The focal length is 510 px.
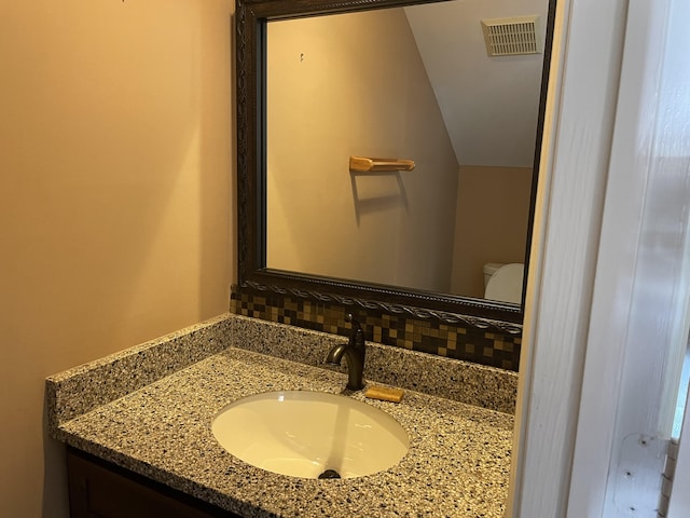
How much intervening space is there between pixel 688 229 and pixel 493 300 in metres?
0.84

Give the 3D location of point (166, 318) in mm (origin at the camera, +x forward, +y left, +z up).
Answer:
(1322, 462, -155)

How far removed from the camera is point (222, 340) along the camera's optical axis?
1.48 metres

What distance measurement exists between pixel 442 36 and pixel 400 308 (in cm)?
68

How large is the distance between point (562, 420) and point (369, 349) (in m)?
0.90

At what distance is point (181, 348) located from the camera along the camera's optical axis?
4.41 feet

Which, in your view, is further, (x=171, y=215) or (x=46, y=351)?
(x=171, y=215)

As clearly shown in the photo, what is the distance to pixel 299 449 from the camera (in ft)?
4.07

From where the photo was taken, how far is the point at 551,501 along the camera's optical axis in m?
0.45

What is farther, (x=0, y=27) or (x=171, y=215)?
(x=171, y=215)

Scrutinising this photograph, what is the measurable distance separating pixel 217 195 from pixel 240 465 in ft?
2.52

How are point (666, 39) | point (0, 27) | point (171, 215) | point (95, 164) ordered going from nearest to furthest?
point (666, 39) < point (0, 27) < point (95, 164) < point (171, 215)

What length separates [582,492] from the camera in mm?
438

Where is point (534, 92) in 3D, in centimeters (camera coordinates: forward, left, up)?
(114, -42, 37)

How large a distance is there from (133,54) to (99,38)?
0.29ft

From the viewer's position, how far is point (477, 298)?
4.03 feet

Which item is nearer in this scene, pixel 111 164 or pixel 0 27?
pixel 0 27

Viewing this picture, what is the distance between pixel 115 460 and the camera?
3.26 ft

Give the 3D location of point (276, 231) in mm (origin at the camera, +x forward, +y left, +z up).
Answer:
(1507, 202, 81)

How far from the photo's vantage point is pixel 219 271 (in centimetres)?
148

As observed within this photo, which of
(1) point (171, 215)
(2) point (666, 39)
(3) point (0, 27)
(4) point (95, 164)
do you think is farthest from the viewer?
(1) point (171, 215)

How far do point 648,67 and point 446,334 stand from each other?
3.07 feet

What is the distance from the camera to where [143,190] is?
1.21 meters
